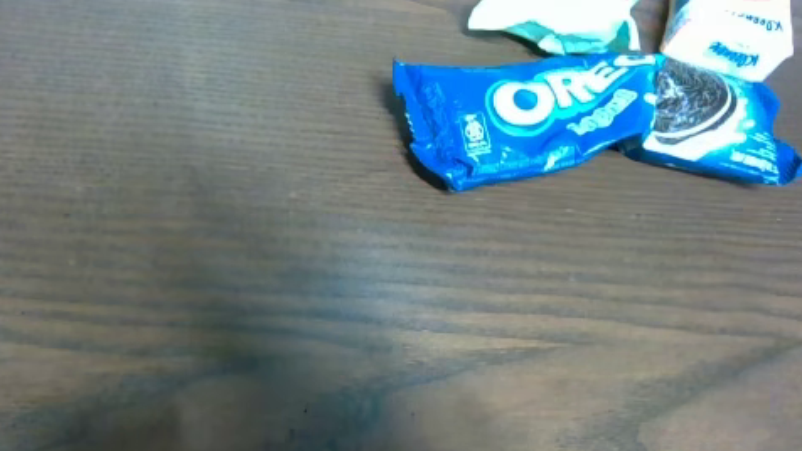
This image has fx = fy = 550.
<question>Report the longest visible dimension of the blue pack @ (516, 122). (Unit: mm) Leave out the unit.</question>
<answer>100</answer>
